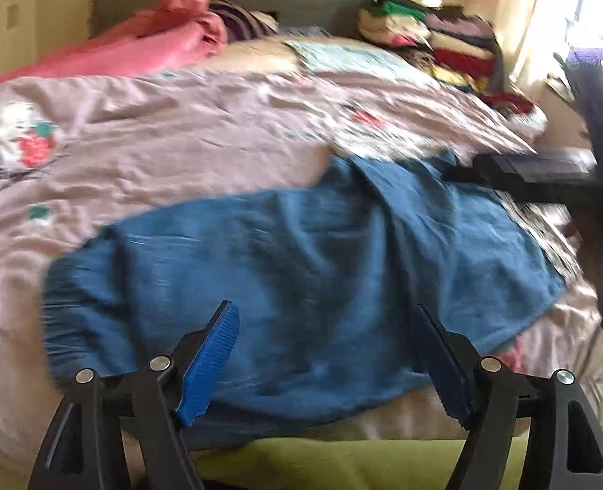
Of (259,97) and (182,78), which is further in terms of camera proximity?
(182,78)

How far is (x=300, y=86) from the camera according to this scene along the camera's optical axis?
1.590ft

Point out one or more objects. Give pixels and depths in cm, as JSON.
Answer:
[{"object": "bed", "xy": [166, 129], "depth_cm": 34.1}, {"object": "blue pants", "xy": [310, 263], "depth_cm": 20.4}]

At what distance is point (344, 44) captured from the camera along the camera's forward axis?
1290 mm

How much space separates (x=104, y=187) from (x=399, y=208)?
1.026 ft

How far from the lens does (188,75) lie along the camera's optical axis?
504 mm

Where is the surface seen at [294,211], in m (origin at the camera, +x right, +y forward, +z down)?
(-0.006, 0.237, -0.028)

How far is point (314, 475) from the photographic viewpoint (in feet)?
0.328

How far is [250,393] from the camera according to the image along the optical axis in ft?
0.462

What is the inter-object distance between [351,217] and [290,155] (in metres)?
0.131

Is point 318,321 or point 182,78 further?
point 182,78

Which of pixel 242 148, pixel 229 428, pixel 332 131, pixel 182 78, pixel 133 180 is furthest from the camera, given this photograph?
pixel 182 78

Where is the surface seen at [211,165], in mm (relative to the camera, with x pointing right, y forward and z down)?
(-102, 299, -88)

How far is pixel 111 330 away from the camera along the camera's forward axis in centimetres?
14.1

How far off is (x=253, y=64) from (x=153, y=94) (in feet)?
1.417

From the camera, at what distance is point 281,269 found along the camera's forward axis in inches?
7.70

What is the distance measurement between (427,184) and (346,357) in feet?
0.665

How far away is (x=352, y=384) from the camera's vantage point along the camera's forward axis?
0.511 ft
